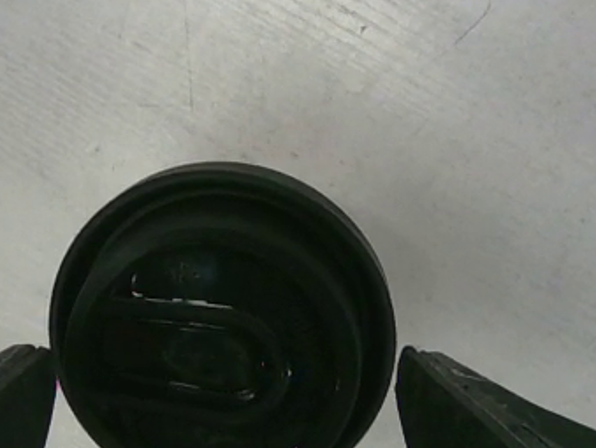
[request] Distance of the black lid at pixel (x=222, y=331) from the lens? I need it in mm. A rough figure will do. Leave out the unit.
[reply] 155
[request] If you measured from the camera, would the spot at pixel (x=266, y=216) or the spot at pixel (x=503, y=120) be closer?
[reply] spot at pixel (x=266, y=216)
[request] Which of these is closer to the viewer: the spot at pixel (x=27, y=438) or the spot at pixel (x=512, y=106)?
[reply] spot at pixel (x=27, y=438)
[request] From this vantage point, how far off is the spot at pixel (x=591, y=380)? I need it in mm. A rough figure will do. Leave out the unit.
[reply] 270
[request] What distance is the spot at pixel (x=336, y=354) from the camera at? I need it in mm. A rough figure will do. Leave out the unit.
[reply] 158
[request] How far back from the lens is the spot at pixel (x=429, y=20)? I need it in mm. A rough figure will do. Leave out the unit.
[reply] 243
